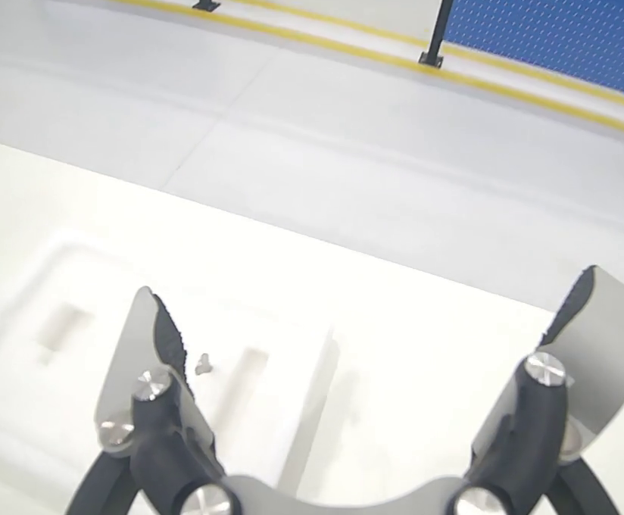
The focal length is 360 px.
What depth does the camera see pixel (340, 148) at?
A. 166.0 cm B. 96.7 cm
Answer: A
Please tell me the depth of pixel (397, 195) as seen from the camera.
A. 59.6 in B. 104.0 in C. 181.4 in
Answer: A
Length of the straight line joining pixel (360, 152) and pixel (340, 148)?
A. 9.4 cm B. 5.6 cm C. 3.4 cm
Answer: A
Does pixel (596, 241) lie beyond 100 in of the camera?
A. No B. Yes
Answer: A
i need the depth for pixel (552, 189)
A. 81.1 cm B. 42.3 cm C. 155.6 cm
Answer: C
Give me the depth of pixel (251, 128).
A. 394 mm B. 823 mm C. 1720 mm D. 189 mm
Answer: C
